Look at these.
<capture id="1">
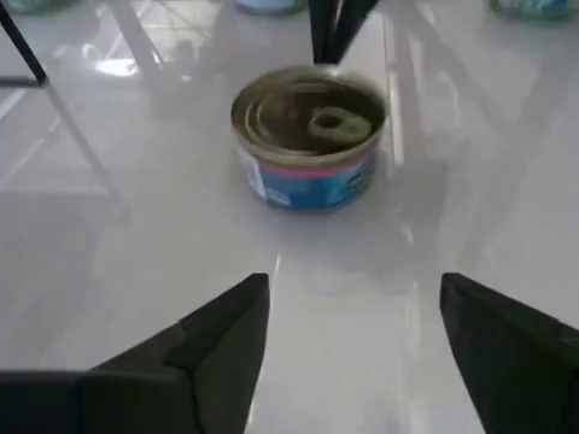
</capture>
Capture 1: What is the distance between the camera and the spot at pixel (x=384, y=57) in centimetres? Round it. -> It's roughly 33 centimeters from the lens.
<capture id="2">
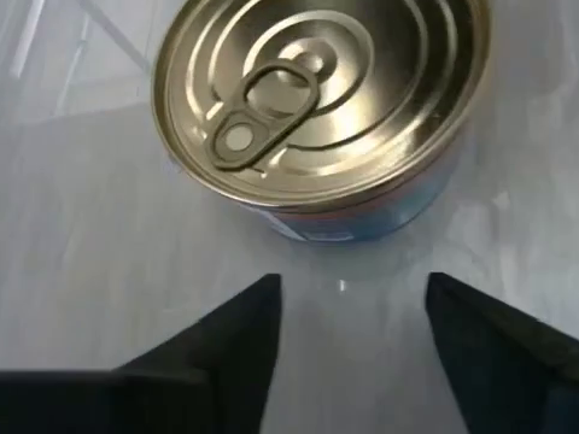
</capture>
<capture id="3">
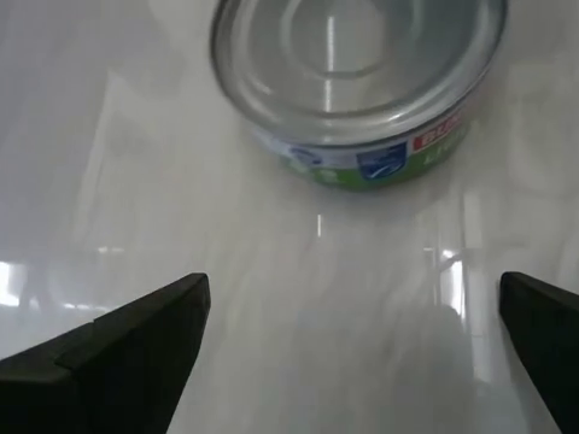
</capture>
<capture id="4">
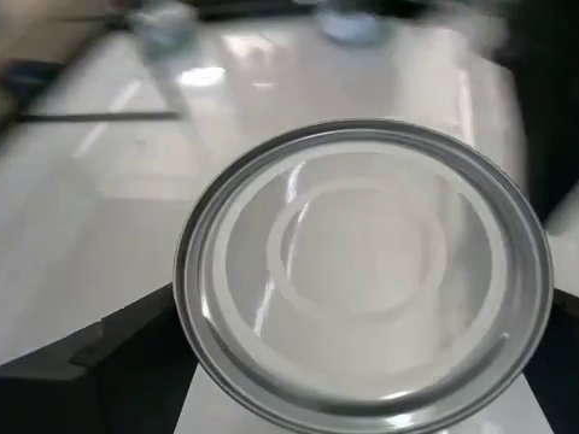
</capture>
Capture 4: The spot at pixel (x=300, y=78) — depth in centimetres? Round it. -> About 42 centimeters from the camera.
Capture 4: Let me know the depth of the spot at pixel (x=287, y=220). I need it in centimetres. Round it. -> Its depth is about 10 centimeters.
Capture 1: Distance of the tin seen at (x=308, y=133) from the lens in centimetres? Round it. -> It's roughly 20 centimeters from the lens.
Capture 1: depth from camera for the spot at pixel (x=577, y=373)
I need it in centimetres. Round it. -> The spot at pixel (x=577, y=373) sits about 5 centimeters away.
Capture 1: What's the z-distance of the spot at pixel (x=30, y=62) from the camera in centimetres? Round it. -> It's 31 centimeters away.
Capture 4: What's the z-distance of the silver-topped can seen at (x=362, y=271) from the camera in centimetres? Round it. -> Looks like 9 centimeters.
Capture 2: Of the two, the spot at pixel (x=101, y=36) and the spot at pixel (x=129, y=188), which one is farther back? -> The spot at pixel (x=101, y=36) is further.
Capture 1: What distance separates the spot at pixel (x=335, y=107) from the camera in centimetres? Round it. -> That's 21 centimeters.
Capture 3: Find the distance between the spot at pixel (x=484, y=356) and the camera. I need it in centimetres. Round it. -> Looks like 11 centimeters.
